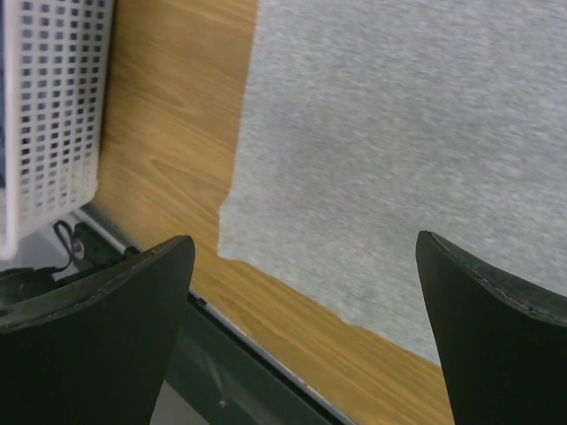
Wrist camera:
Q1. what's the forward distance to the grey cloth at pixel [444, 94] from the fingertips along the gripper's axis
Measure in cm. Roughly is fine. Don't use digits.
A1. eleven centimetres

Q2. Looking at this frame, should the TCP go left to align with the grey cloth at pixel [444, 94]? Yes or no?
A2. no

